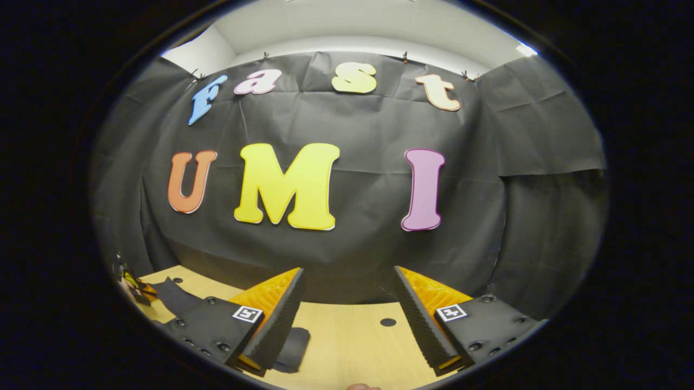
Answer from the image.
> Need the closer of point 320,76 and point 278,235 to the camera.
It looks like point 278,235 is nearer.
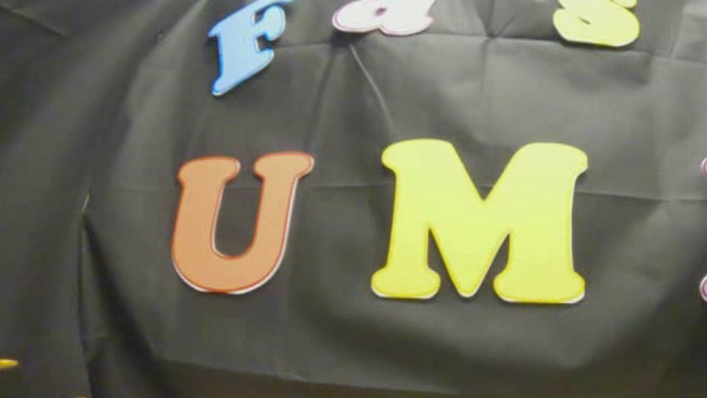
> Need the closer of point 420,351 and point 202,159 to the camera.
It looks like point 420,351 is nearer.
